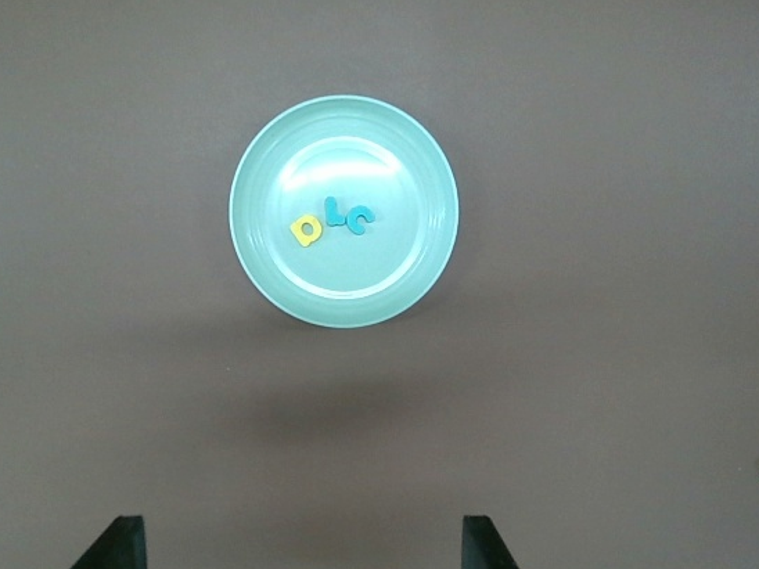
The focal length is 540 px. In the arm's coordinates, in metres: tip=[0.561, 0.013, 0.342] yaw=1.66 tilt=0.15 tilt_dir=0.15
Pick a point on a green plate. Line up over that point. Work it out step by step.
Green plate: at (342, 287)
Spot straight below the gripper: (324, 308)
Gap right in the image: about 0.017 m
Gap up in the image: about 0.017 m
Image right, in the arm's axes = (cos(yaw), sin(yaw)) = (cos(1.66), sin(1.66)) = (-0.089, 0.996)
Image up, in the arm's axes = (-sin(yaw), cos(yaw)) = (-0.996, -0.089)
Move = gap right * image right + gap up * image up = 0.017 * (-0.089, 0.996) + 0.017 * (-0.996, -0.089) = (-0.018, 0.015) m
Goal = tip + move = (0.561, 0.013) + (-0.018, 0.015) = (0.543, 0.028) m
Distance to move = sqrt((-0.018)^2 + 0.015^2) = 0.023 m
Lined up before the move (within 0.02 m)? 0.023 >= 0.02, so no
